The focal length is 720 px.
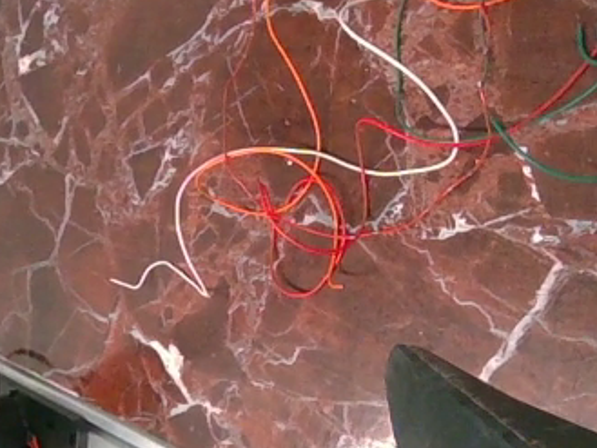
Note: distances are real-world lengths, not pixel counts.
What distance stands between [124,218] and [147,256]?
42 mm

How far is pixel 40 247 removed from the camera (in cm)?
62.7

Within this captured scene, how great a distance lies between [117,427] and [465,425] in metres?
0.477

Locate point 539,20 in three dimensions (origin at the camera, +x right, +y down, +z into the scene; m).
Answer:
(0.109, -0.092, 0.349)

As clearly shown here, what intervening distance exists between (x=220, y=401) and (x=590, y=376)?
0.234m

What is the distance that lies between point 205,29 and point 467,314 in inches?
10.48

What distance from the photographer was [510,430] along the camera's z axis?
96mm

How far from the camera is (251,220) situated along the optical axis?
458 millimetres

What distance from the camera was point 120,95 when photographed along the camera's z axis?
0.557 meters

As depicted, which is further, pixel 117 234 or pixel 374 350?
pixel 117 234

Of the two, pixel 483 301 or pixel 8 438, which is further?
pixel 8 438

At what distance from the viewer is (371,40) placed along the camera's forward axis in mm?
408

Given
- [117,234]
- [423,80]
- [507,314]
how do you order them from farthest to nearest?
[117,234] > [423,80] > [507,314]

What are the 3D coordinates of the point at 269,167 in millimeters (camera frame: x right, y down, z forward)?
(-19, -35, 450)

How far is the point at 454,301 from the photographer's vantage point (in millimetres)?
366

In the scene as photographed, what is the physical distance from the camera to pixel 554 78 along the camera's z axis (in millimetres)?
343

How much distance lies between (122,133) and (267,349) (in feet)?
0.723

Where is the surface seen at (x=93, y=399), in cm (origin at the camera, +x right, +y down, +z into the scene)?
(-16.8, 14.5, 56.2)

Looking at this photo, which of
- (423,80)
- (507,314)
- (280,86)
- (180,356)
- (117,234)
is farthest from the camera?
(117,234)

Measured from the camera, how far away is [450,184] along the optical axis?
0.372 meters

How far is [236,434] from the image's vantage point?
456mm

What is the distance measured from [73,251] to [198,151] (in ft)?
0.563

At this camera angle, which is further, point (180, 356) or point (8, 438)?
point (8, 438)
